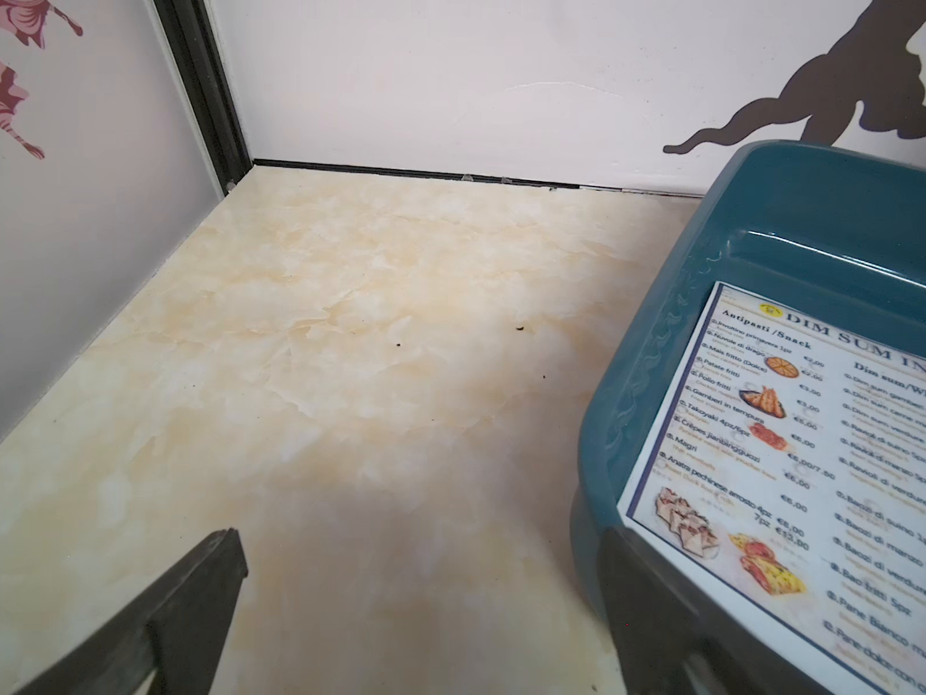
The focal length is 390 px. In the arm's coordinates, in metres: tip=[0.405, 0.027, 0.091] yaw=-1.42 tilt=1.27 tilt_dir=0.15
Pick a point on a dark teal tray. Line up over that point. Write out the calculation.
Dark teal tray: pixel (834, 230)
Where the gripper would land: (415, 629)
Offset right in the image ~ 0.309 m
Offset up in the image ~ 0.221 m
Image right, in the arm's axes = (cos(yaw), sin(yaw)) = (cos(-1.42), sin(-1.42)) = (0.150, -0.989)
Image up, in the arm's axes = (-sin(yaw), cos(yaw)) = (0.989, 0.150)
Move = offset right * image right + offset up * image up = 0.309 * (0.150, -0.989) + 0.221 * (0.989, 0.150) = (0.265, -0.272) m
New position = tip + move = (0.405, 0.027) + (0.265, -0.272) = (0.670, -0.245) m
Length of the move = sqrt(0.265**2 + (-0.272)**2) = 0.380 m
Lined up before the move (within 0.02 m)? 0.380 >= 0.02, so no
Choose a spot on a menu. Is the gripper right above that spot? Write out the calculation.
Menu: pixel (796, 488)
Where the gripper would land: (415, 629)
Offset right in the image ~ 0.180 m
Offset up in the image ~ 0.051 m
Image right, in the arm's axes = (cos(yaw), sin(yaw)) = (cos(-1.42), sin(-1.42)) = (0.150, -0.989)
Image up, in the arm's axes = (-sin(yaw), cos(yaw)) = (0.989, 0.150)
Move = offset right * image right + offset up * image up = 0.180 * (0.150, -0.989) + 0.051 * (0.989, 0.150) = (0.077, -0.170) m
New position = tip + move = (0.405, 0.027) + (0.077, -0.170) = (0.482, -0.143) m
Length of the move = sqrt(0.077**2 + (-0.170)**2) = 0.187 m
Lined up (within 0.02 m)? 0.187 >= 0.02, so no
